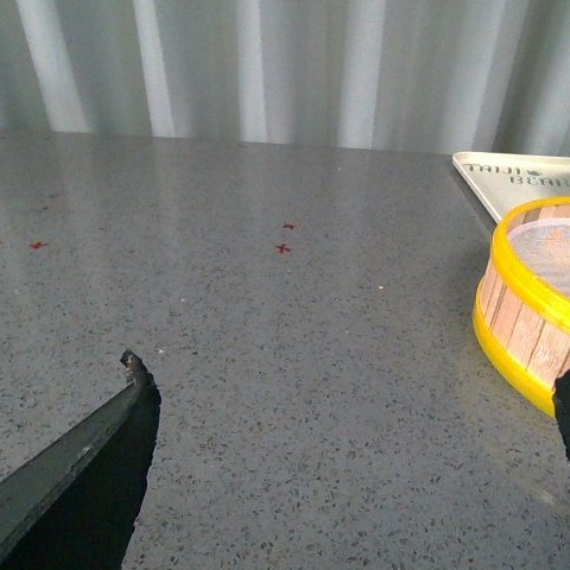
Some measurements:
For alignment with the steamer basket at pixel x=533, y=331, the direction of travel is right.
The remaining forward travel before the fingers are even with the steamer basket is 14 cm.
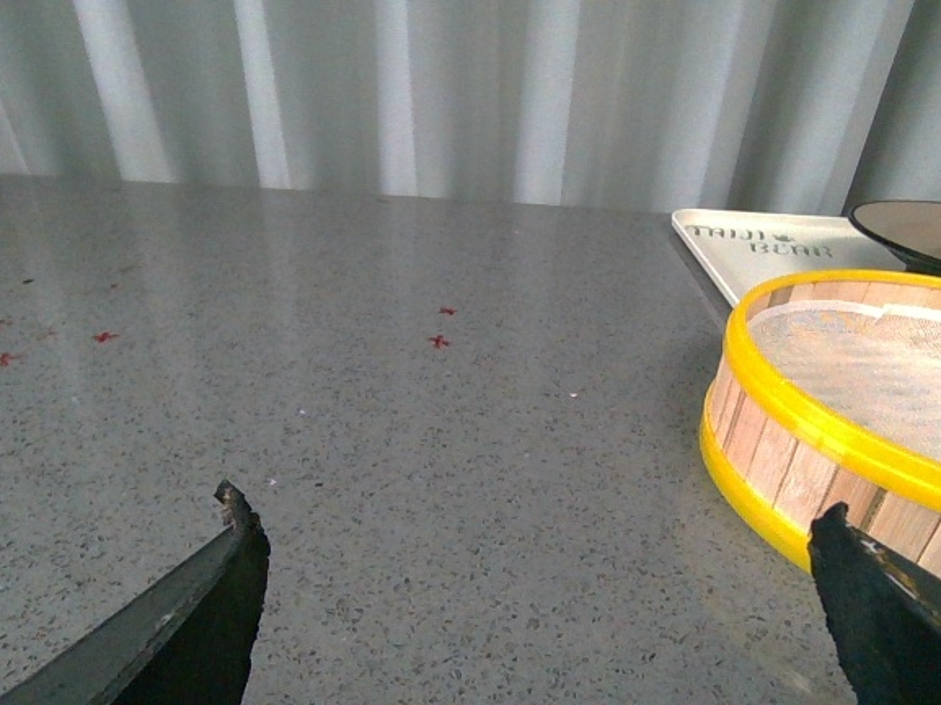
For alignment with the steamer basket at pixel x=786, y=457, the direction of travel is right.
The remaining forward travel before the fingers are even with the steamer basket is 13 cm.
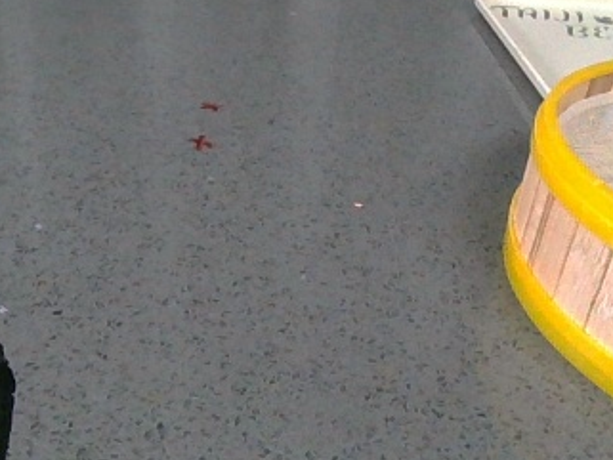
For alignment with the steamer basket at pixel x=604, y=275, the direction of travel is right.
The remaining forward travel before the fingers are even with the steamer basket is 13 cm.
